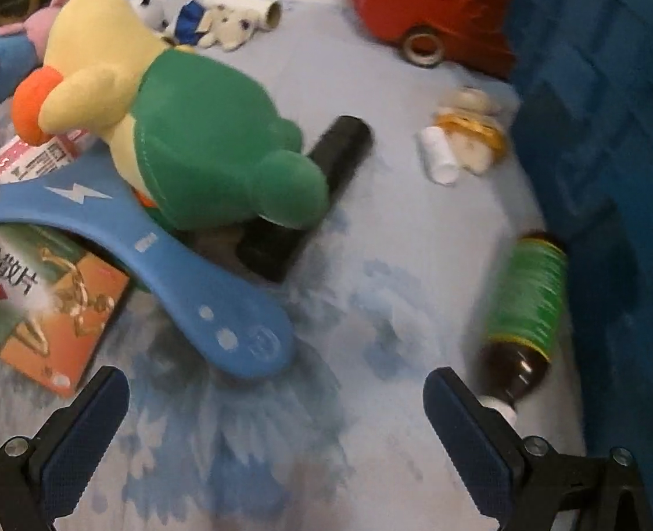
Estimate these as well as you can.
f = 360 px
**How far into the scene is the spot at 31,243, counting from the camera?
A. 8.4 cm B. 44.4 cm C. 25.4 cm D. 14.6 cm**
D

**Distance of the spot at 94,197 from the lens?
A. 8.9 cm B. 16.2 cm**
B

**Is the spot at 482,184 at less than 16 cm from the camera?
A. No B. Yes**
A

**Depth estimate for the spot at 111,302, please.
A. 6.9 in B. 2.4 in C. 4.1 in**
A

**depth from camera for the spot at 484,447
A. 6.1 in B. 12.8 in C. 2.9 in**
C

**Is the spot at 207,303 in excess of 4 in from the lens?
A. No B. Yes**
B

